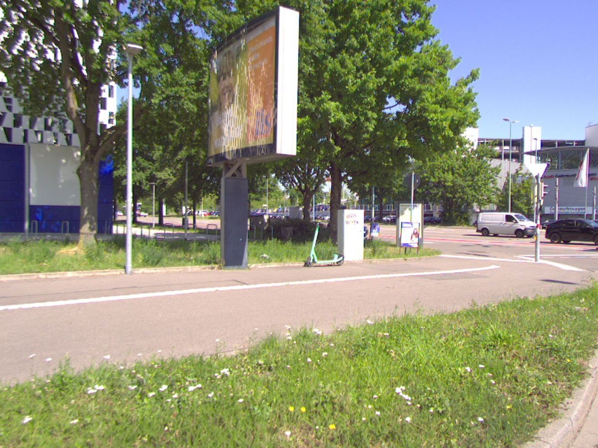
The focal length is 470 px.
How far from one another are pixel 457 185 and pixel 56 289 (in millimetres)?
58072

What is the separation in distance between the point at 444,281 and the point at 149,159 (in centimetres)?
5215

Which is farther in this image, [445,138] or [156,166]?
[156,166]

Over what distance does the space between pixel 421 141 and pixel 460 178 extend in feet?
136

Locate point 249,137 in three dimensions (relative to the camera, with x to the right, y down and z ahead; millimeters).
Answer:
(-1077, -1850, 10495)

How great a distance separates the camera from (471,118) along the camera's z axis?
2087 cm

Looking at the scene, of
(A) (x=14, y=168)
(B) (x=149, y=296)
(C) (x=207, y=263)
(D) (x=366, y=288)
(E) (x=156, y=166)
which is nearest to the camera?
(B) (x=149, y=296)

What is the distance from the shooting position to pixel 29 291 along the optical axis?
318 inches

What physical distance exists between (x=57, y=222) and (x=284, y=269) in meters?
20.4

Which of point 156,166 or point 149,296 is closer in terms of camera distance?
point 149,296

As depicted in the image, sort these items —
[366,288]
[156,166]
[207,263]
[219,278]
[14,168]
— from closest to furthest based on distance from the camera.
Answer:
[366,288]
[219,278]
[207,263]
[14,168]
[156,166]

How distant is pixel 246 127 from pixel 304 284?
12.1ft

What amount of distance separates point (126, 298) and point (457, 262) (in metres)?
10.7

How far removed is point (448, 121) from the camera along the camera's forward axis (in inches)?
738

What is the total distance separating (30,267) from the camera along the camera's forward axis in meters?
9.55

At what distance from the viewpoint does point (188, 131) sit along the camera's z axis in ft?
65.6

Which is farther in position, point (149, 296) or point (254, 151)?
point (254, 151)

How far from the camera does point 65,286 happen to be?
340 inches

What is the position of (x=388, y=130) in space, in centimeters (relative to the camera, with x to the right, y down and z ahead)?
(380, -380, 1976)

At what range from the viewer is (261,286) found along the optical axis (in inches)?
352

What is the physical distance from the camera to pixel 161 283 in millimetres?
9031

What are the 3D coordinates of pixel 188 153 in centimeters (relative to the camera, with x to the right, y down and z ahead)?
(-464, -289, 2016)

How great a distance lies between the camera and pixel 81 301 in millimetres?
7350
